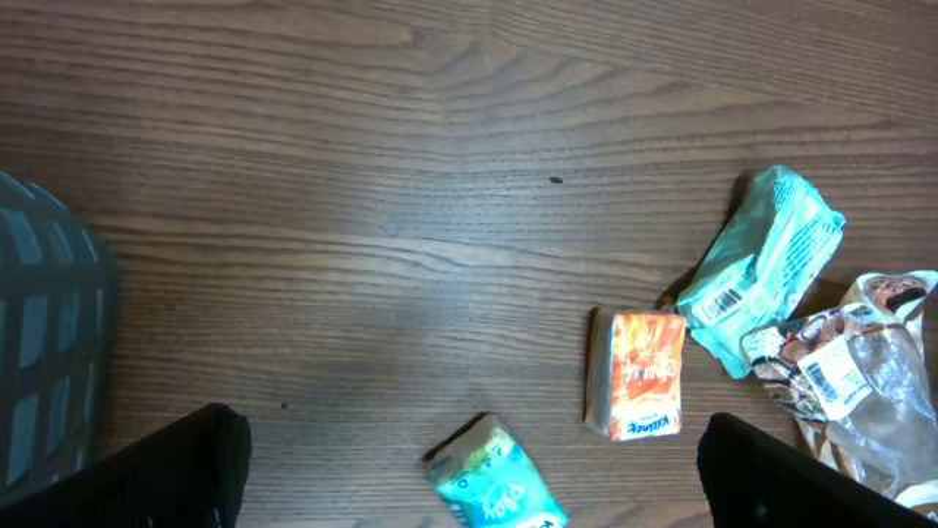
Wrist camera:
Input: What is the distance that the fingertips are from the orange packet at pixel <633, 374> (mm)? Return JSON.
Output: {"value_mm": 209}
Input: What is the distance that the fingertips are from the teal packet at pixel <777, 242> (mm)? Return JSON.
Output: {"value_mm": 279}
